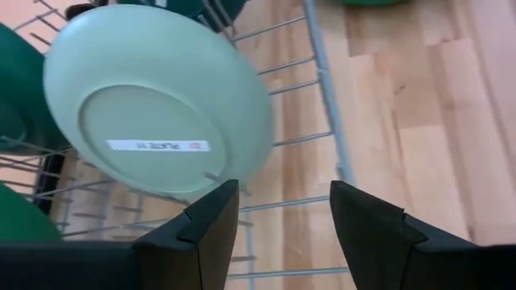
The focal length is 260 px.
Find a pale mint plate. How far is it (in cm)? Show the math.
Location: (158, 101)
Edge pixels: (50, 50), (267, 153)
Span in the image = sqrt((267 - 50)^2 + (153 - 50)^2) = 240 px
True span ≈ 18.1 cm
Distance from the camera = focal length * true span / span in the image = 260 * 18.1 / 240 = 19.6 cm
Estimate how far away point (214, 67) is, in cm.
17.8
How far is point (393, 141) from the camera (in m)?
0.287
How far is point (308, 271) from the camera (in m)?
0.270
